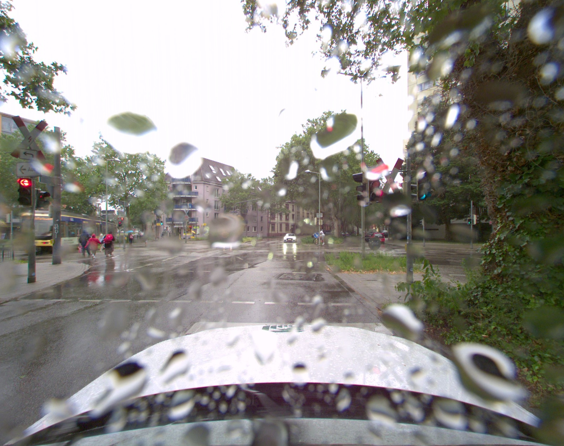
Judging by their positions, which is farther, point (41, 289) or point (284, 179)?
point (284, 179)

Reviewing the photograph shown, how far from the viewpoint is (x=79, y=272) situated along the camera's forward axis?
31.4 ft

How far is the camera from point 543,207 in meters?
26.2

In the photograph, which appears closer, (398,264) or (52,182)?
(52,182)

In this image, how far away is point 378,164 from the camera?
710 centimetres

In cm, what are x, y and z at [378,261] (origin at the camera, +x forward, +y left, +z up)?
(1040, -397, -158)

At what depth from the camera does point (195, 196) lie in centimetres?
5318

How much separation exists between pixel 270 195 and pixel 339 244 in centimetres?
3529

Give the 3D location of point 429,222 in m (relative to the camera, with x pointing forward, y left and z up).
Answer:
(6.77, -3.93, 0.01)

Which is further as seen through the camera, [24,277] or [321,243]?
[321,243]

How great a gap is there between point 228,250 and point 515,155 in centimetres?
3121

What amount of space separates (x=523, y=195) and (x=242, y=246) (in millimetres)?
31282

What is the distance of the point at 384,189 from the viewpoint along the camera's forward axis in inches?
279

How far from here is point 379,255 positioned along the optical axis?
11.8 metres

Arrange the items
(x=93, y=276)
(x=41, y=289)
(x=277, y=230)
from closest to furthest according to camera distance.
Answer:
(x=41, y=289) < (x=93, y=276) < (x=277, y=230)

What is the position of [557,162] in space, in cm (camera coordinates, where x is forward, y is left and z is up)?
(2296, -2462, 530)

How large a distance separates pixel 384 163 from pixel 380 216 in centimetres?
147

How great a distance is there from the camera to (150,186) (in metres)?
38.7

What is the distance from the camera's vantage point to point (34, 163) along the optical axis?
7.60 meters

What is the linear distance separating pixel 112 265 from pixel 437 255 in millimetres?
16968

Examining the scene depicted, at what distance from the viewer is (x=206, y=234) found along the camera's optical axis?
54020mm

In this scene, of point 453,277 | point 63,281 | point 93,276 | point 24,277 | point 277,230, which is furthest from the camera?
point 277,230

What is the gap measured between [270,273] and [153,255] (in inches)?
364
